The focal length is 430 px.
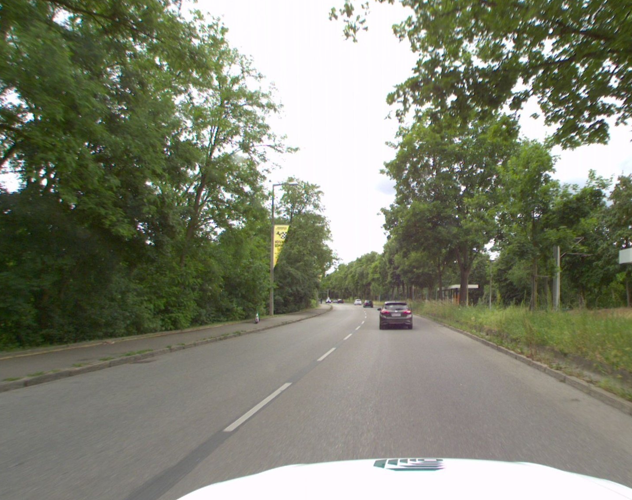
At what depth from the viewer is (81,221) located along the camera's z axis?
16268 millimetres

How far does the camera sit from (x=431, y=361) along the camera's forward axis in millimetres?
10073

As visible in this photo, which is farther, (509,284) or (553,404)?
(509,284)

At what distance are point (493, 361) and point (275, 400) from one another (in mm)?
5645

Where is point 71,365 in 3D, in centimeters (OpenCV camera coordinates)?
(-531, 262, 1065)

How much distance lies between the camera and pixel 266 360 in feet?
37.7

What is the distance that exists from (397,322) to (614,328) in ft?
47.2

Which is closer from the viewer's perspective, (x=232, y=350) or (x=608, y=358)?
(x=608, y=358)

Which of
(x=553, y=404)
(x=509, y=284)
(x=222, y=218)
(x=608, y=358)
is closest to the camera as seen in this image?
(x=553, y=404)

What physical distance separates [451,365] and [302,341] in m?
8.07

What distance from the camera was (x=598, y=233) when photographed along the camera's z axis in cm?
3696

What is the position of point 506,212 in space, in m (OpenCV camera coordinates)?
(6.52, -1.30, 13.73)

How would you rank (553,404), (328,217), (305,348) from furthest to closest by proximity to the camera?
(328,217) → (305,348) → (553,404)

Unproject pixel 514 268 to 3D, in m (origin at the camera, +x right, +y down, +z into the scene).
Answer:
(29.55, 2.56, 58.65)

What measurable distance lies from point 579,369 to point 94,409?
8.07m

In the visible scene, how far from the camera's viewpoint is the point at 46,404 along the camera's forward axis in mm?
7433

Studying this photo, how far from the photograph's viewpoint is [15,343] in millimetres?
15236

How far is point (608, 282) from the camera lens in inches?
1446

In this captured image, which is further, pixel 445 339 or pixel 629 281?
pixel 629 281

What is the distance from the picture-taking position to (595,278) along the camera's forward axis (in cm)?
3691

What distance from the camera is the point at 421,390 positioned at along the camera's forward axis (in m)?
6.70

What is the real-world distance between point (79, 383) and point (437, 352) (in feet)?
27.4

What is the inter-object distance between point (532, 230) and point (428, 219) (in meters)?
13.9
